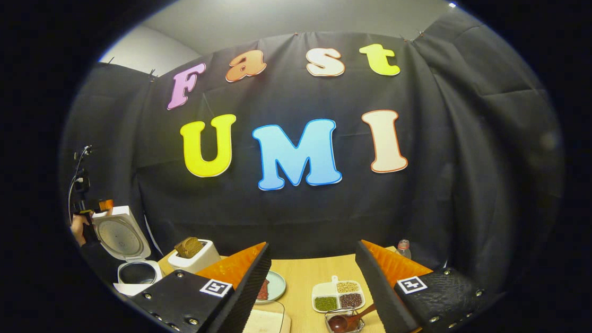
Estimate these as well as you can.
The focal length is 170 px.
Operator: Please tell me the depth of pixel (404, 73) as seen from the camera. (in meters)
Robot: 0.647 m
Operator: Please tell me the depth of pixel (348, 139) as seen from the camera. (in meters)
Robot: 0.682 m
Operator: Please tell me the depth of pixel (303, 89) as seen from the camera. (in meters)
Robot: 0.711 m
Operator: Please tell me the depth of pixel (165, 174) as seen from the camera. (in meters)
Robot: 0.726 m
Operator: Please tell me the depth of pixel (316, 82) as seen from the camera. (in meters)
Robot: 0.706 m
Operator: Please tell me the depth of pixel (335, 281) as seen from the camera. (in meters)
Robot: 0.438 m
